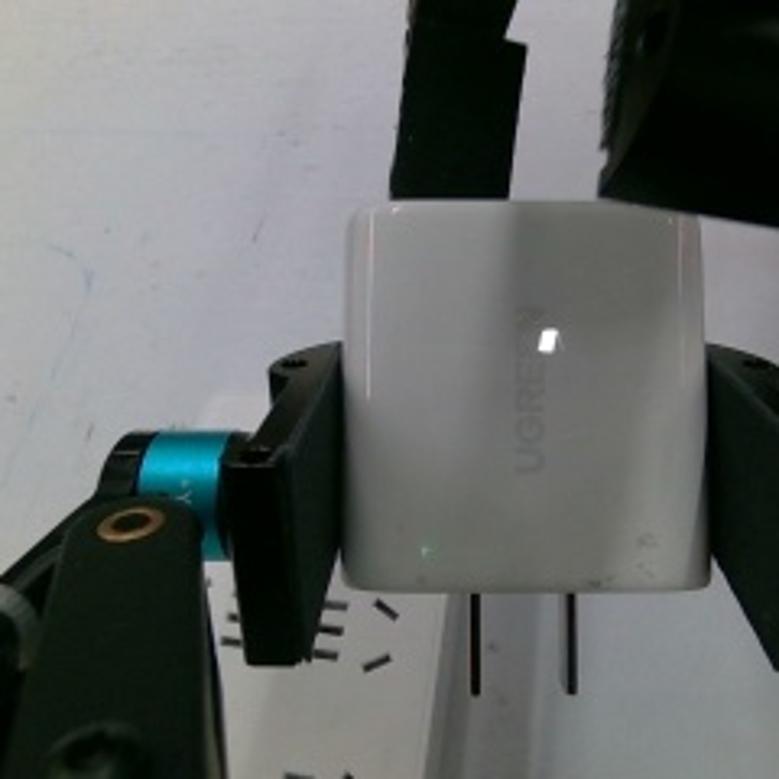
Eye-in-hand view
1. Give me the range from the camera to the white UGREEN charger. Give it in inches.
3.1
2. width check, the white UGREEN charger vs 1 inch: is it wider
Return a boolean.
True
